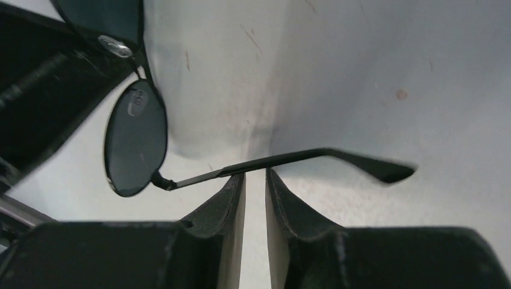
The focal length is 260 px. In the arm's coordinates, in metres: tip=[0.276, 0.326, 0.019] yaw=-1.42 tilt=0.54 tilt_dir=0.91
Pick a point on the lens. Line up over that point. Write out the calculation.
Lens: at (135, 138)
Spot straight below the gripper: (259, 167)
Error right in the image ≈ -0.065 m
Error up in the image ≈ 0.019 m
Image right, in the arm's axes = (cos(yaw), sin(yaw)) = (cos(-1.42), sin(-1.42)) = (0.150, -0.989)
Image up, in the arm's axes = (-sin(yaw), cos(yaw)) = (0.989, 0.150)
Move = error right × image right + error up × image up = -0.065 × (0.150, -0.989) + 0.019 × (0.989, 0.150) = (0.009, 0.067) m
Goal = tip + move = (0.276, 0.326) + (0.009, 0.067) = (0.285, 0.393) m
Distance to move = √(0.009² + 0.067²) = 0.068 m
Lined up before moving (within 0.02 m)? 0.068 ≥ 0.02, so no
